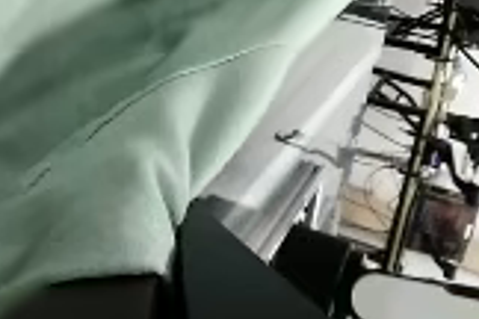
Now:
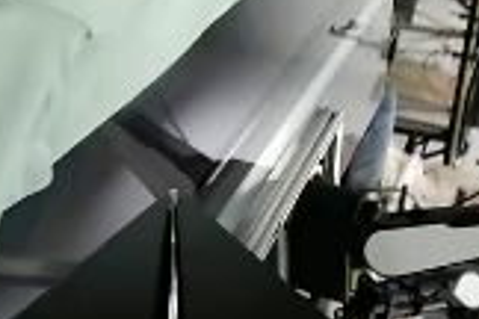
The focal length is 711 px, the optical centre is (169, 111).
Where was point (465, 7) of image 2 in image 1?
[412, 125]
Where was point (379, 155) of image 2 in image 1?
hidden
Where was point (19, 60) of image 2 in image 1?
out of view
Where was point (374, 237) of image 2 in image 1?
[362, 281]
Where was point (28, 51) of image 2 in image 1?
out of view
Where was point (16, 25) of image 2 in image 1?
out of view
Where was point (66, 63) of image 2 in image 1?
out of view
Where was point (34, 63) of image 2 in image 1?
out of view
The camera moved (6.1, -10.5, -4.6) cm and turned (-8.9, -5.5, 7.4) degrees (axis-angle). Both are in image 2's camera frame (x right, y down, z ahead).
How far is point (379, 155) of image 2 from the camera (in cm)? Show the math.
Match in image 1: hidden, so can't triangulate
Depth by eye ≈ 248.7 cm
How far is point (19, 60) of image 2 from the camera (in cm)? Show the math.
Match in image 1: out of view, so can't triangulate
Depth by eye ≈ 34.5 cm
